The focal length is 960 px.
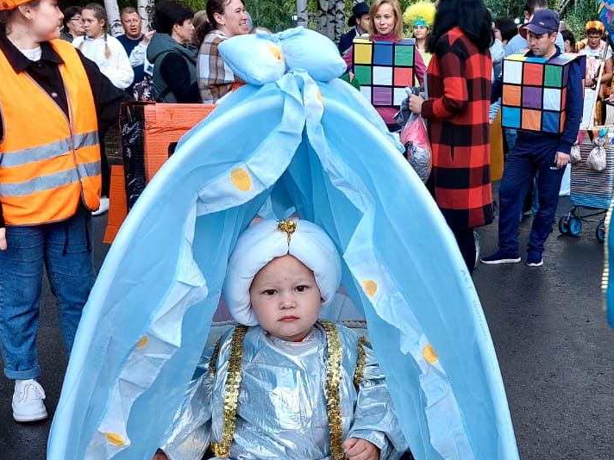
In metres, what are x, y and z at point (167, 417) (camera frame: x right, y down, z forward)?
(-0.40, 0.54, 2.75)

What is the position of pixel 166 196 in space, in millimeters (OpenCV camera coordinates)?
(-330, -75, 2368)

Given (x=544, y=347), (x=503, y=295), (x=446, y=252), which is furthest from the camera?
(x=503, y=295)

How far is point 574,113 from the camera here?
7317 mm

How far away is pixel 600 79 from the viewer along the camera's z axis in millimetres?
12065

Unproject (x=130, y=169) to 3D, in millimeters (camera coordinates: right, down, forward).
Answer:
(-1060, -356, 6080)

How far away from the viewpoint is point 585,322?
244 inches

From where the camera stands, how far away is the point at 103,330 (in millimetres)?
2262

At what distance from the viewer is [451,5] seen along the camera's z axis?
600cm

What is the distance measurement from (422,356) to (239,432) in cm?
82

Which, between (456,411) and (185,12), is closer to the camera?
(456,411)

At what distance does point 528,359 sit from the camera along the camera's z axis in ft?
17.9

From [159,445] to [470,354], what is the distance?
1045 mm

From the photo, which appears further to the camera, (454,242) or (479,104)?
(479,104)

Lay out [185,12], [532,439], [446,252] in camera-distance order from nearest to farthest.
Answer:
[446,252] → [532,439] → [185,12]

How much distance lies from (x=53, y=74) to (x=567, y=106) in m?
4.13

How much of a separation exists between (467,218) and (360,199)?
13.0ft

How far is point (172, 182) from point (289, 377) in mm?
839

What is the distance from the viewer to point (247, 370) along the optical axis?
116 inches

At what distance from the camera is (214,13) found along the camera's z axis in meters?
7.04

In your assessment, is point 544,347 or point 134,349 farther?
point 544,347

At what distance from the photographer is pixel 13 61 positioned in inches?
174

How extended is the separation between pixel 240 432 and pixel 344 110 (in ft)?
3.55
